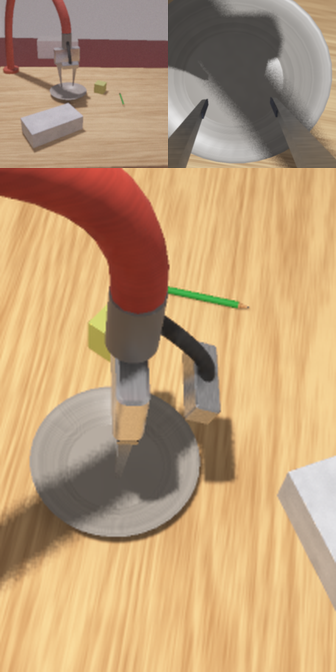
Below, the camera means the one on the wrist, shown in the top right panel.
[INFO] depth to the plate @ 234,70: 16.3cm
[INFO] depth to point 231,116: 18.2cm
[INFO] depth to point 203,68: 16.0cm
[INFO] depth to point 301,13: 13.1cm
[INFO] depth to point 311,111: 16.8cm
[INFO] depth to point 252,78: 16.7cm
